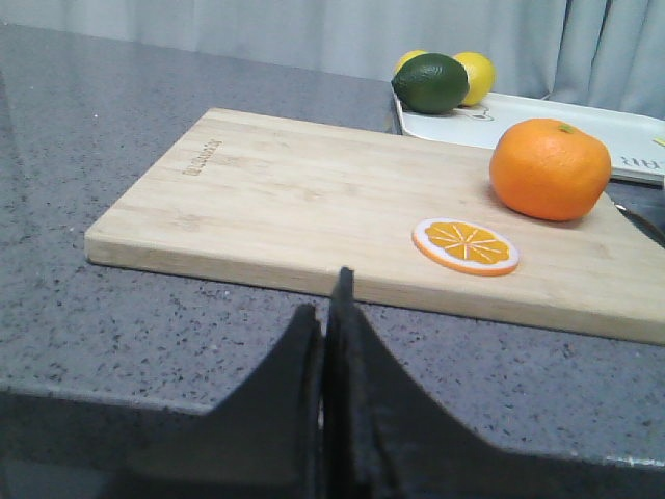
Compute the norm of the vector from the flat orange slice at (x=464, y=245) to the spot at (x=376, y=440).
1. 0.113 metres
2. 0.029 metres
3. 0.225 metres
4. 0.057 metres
3.
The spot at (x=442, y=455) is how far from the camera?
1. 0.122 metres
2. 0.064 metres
2.
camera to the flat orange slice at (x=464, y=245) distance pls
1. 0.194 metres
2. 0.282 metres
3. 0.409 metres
2.
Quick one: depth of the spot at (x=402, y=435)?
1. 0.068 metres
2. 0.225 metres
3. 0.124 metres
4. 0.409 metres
1.
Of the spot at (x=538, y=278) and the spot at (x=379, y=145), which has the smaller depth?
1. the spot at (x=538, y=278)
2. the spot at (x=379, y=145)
1.
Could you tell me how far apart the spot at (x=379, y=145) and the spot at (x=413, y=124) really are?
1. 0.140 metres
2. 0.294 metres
1.
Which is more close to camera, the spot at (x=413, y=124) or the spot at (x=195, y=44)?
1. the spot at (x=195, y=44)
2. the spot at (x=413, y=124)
2.
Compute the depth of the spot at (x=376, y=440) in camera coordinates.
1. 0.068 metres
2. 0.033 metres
1.
